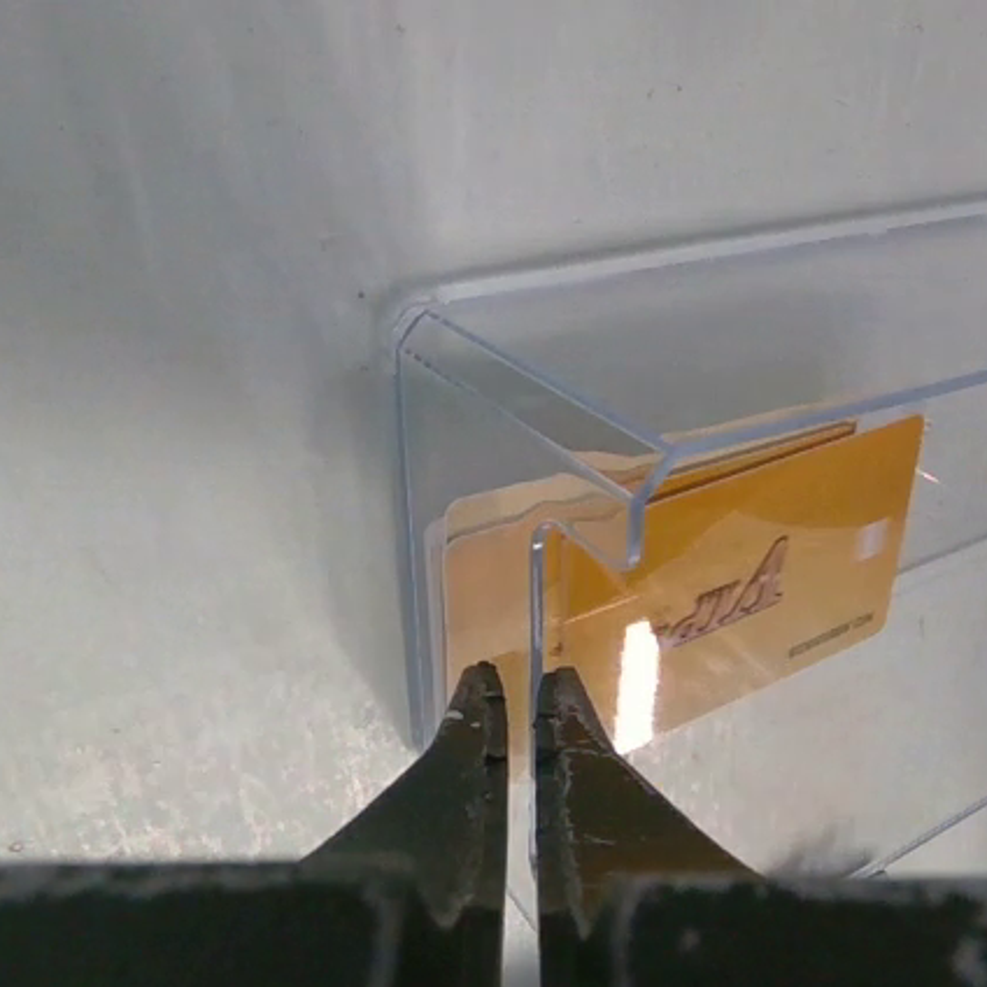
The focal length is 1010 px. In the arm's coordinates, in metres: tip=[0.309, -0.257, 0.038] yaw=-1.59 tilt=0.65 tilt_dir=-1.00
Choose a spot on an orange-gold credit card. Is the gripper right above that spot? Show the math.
Orange-gold credit card: pixel (755, 587)
Spot straight below the gripper: (458, 618)
Error right in the image ~ 0.055 m
Error up in the image ~ -0.007 m, after correcting for the viewing angle (in raw pixels, the point is above the landing spot)
Image right, in the arm's axes = (cos(yaw), sin(yaw)) = (cos(-1.59), sin(-1.59)) = (-0.019, -1.000)
Image up, in the arm's axes = (-sin(yaw), cos(yaw)) = (1.000, -0.019)
Move = error right * image right + error up * image up = 0.055 * (-0.019, -1.000) + (-0.007) * (1.000, -0.019) = (-0.008, -0.055) m
Goal = tip + move = (0.309, -0.257) + (-0.008, -0.055) = (0.301, -0.312) m
Length of the move = sqrt((-0.008)**2 + (-0.055)**2) = 0.056 m
Lined up (within 0.02 m)? 0.056 >= 0.02, so no
